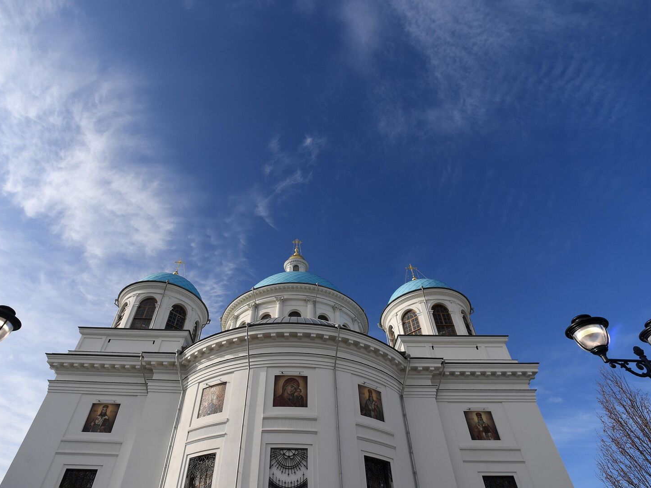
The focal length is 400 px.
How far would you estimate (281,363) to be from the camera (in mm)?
15797

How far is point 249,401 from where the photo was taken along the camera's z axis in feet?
48.3

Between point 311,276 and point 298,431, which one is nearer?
point 298,431

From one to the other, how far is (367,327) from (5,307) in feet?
77.8

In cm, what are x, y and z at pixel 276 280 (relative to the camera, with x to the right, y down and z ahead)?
(-329, 248, 2654)

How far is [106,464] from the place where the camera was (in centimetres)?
1579

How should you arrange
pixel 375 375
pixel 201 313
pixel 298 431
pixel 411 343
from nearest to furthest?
1. pixel 298 431
2. pixel 375 375
3. pixel 411 343
4. pixel 201 313

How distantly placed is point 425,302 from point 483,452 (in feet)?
29.9

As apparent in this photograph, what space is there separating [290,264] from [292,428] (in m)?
18.0

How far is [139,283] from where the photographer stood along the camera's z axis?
79.6 feet

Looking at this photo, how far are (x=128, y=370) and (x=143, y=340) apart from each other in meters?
2.39

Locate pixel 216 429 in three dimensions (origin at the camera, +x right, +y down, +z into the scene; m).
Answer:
(-3.98, 6.78, 14.45)

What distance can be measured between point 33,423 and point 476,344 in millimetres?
21444

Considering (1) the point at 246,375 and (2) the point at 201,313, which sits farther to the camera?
(2) the point at 201,313

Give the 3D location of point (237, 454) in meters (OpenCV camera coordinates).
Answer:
(-3.00, 7.13, 13.43)

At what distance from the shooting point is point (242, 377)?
15.6 metres

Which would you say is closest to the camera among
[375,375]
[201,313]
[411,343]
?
[375,375]

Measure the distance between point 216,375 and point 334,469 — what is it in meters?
5.89

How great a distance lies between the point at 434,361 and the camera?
1918 centimetres

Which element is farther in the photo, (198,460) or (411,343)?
(411,343)

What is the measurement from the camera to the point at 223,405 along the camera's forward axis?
15.1m

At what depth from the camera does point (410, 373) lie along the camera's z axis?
19069 millimetres

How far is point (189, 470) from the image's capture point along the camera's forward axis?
1399cm
